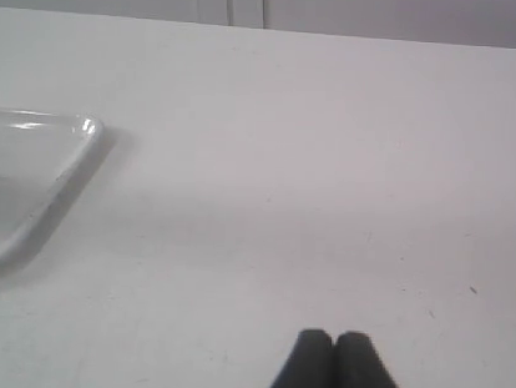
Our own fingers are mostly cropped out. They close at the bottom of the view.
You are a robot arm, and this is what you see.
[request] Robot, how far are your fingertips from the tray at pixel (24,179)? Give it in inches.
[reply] Approximately 15.3 inches
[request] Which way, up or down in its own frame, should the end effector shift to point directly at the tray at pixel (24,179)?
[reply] Down
